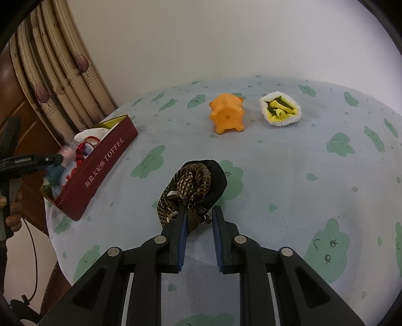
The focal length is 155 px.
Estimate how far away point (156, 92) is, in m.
0.549
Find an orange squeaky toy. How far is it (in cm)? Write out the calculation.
Location: (227, 115)
Edges: (209, 114), (244, 112)
Size in pixels = √((244 - 209)² + (114 - 112)²) = 35 px
Real size ≈ 5.0 cm
Depth = focal length × real size / size in pixels = 155 × 5.0 / 35 = 22.1 cm
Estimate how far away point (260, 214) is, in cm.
13.0
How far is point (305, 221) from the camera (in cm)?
11.0
